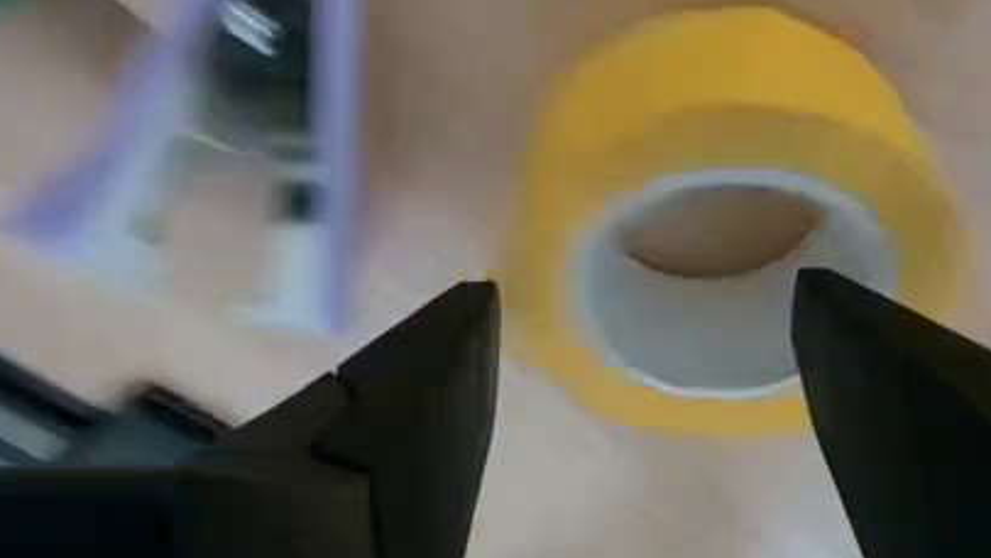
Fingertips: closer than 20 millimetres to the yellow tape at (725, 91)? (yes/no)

no

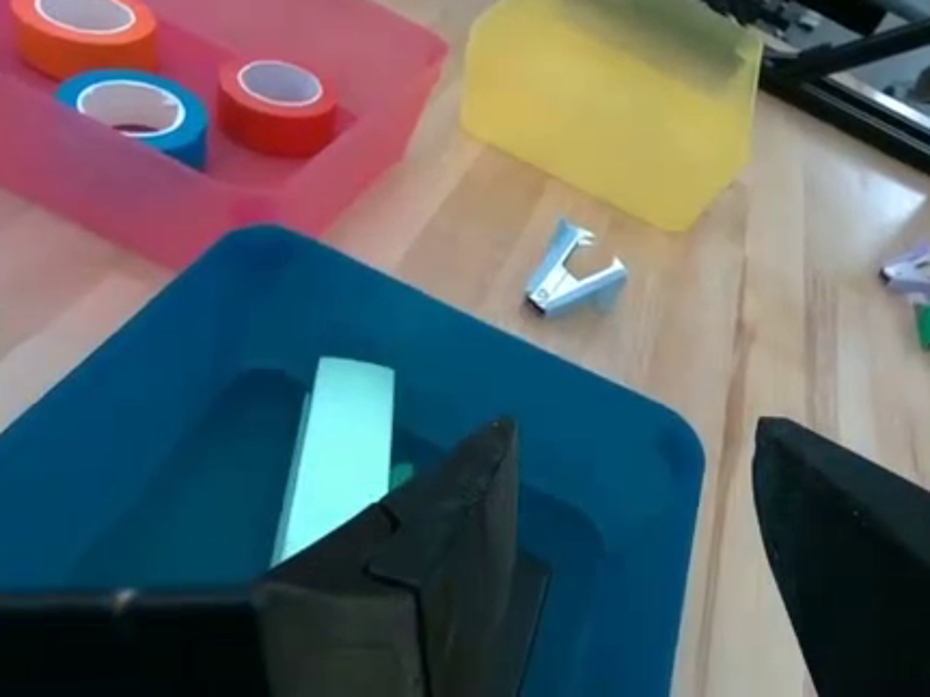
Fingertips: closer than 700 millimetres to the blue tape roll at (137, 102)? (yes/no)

yes

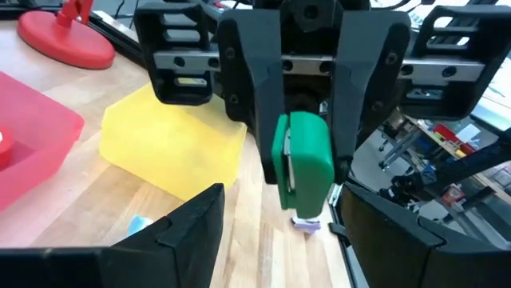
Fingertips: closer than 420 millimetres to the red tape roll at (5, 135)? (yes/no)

yes

